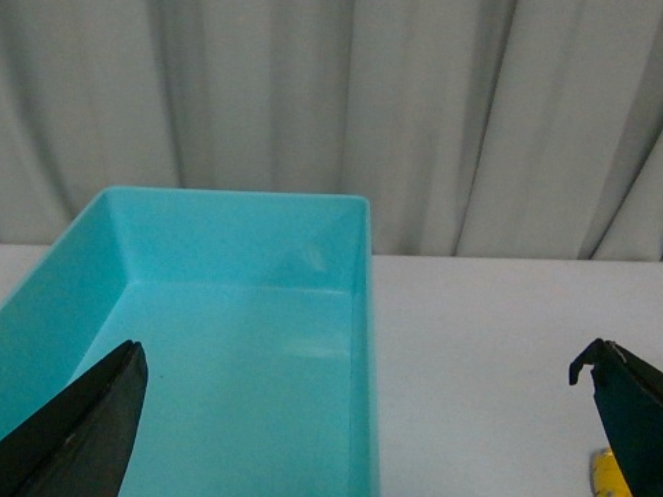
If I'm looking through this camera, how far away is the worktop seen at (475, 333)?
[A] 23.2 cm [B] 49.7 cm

B

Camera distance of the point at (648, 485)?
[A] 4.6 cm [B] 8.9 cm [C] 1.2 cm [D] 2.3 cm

B

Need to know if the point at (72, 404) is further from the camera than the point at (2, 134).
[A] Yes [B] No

B

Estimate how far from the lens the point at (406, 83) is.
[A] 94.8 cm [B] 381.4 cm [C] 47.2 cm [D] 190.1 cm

C

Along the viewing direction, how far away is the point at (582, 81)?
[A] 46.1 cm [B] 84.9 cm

A

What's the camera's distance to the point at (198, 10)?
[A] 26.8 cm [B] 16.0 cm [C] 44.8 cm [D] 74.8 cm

C

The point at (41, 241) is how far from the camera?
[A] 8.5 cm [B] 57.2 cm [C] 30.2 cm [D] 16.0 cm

B

